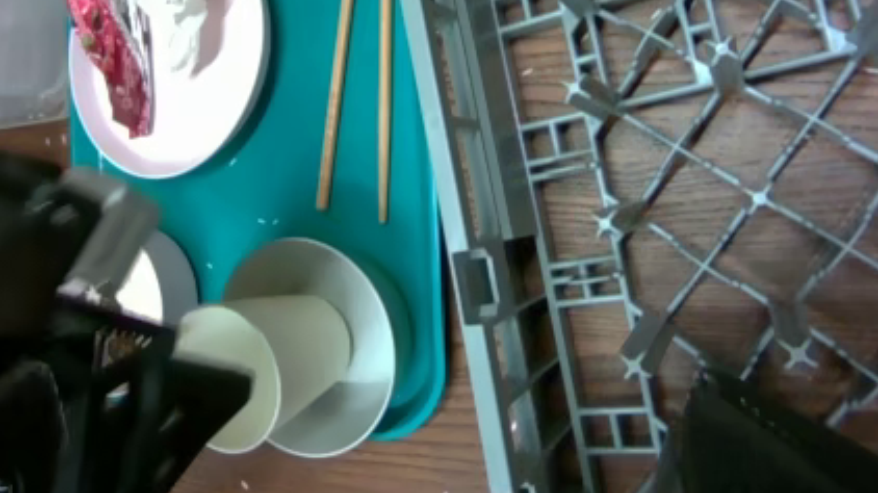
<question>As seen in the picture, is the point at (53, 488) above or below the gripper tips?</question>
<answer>below</answer>
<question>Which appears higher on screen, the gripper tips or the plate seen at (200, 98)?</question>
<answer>the plate seen at (200, 98)</answer>
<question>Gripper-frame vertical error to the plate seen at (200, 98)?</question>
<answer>8.7 centimeters down</answer>
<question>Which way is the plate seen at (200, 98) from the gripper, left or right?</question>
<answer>left</answer>
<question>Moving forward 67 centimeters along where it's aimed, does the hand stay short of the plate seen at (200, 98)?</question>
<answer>no</answer>
